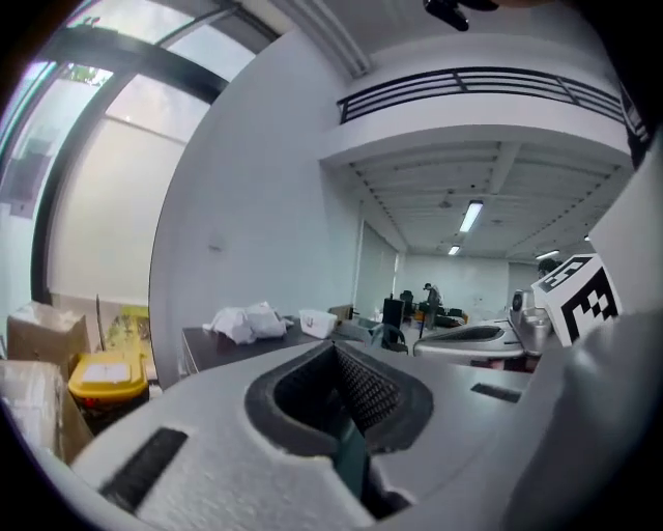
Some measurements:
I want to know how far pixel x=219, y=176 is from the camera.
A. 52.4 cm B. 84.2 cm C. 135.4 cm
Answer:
B.
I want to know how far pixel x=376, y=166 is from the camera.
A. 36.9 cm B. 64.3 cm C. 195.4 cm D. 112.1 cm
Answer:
C.
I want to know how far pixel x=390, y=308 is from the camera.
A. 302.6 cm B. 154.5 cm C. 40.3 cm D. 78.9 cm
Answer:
A.
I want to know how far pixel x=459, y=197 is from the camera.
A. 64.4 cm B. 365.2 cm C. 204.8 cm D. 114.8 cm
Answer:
C.
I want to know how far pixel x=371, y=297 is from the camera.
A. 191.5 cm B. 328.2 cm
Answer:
B.
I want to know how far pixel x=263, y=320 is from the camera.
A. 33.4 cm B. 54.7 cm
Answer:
B.
